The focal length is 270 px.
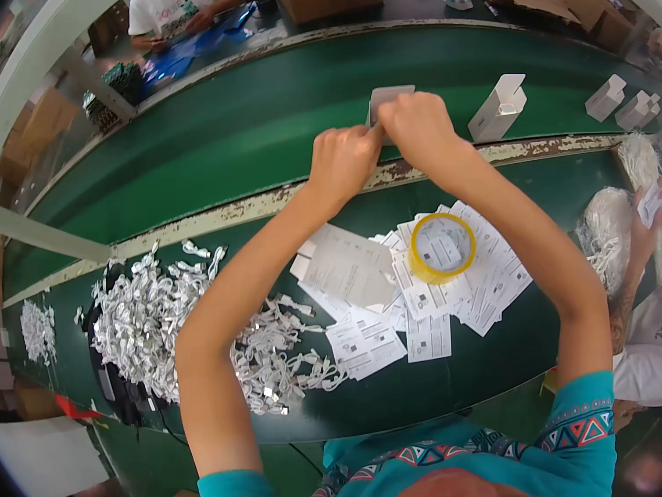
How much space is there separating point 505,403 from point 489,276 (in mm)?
1033

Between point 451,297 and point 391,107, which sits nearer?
point 391,107

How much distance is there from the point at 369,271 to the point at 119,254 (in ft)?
1.81

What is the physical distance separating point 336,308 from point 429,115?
0.30m

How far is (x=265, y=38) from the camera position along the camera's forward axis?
0.55 metres

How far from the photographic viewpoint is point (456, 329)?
37.8cm

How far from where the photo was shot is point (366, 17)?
1.782ft

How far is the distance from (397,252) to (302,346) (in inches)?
8.23

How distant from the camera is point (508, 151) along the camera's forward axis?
0.41 m

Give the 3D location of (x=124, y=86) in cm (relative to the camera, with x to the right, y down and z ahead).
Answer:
(-61.0, -45.1, 49.3)

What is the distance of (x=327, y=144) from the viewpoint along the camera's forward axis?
1.067ft

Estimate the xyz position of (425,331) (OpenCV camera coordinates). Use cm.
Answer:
(14.5, 12.9, 38.7)

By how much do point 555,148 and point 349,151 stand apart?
1.508 feet

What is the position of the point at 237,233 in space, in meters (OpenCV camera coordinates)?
(-0.167, -0.025, 0.460)

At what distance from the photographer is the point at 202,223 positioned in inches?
18.31

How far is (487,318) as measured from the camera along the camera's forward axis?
36.6 cm

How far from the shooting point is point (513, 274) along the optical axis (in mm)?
367

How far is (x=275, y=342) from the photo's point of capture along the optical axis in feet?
1.30

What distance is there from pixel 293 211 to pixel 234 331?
16.2cm
